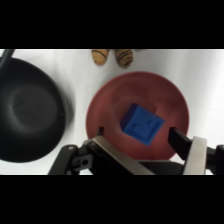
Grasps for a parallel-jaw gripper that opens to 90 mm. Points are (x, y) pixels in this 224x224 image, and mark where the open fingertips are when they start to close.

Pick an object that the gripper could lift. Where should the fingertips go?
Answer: [[125, 135], [151, 105]]

